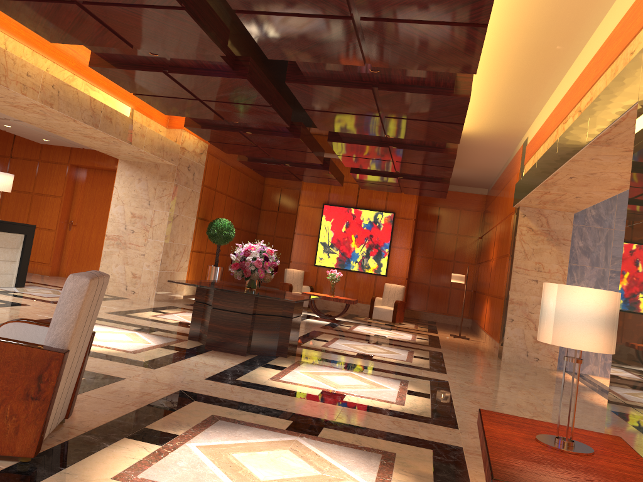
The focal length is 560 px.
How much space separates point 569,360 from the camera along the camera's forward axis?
8.47 feet

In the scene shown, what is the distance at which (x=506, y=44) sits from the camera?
6.79 m

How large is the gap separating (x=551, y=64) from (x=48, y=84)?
6589 mm

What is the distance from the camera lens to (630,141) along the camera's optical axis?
16.9ft

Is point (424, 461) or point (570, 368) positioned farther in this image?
point (570, 368)

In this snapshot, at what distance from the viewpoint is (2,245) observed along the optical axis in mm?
9530

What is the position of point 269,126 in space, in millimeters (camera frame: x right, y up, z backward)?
(-877, 1563, -9417)

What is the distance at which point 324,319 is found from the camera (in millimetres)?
12075

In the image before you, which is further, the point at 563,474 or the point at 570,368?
the point at 570,368

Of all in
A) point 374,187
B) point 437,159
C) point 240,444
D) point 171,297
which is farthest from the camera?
point 374,187

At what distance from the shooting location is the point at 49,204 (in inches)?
518

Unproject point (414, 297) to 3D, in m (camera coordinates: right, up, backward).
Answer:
(2.82, -2.39, -16.82)

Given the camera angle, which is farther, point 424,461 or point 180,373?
point 180,373

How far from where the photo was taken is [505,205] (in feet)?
38.4

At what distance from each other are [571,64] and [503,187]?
576 cm

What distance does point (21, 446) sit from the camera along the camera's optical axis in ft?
9.05

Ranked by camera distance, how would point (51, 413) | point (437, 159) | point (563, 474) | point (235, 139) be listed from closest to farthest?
point (563, 474) < point (51, 413) < point (437, 159) < point (235, 139)

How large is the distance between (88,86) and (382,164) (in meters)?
5.33

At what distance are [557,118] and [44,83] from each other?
6.82 metres

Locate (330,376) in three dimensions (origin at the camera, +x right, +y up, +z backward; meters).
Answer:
(0.10, -1.73, -6.13)

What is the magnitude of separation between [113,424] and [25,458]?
0.78 metres

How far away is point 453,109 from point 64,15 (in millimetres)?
4380

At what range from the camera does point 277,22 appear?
4980mm
